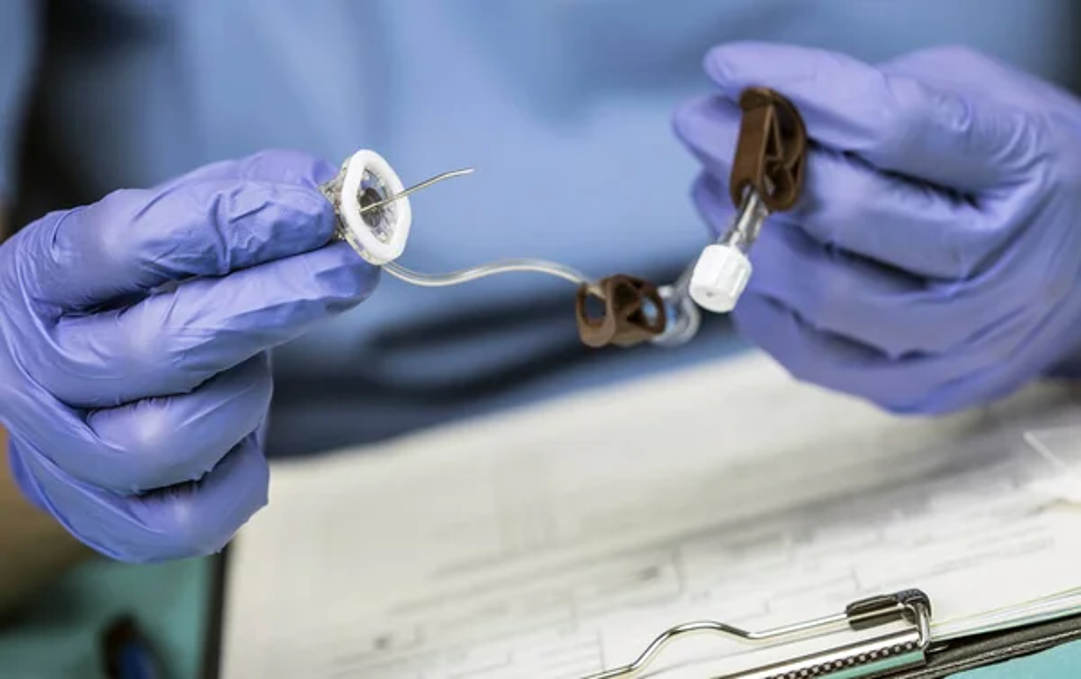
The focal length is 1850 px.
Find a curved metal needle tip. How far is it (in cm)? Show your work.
Pixel: (418, 188)
Edges: (361, 211), (474, 168)
Apparent size = √((474 − 361)² + (211 − 168)²) = 121 px
Actual size ≈ 2.9 cm
Distance from the camera = focal length × actual size ÷ apparent size = 1850 × 2.9 ÷ 121 = 44.3 cm
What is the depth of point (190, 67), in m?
0.596
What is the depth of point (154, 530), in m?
0.480
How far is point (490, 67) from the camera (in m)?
0.601
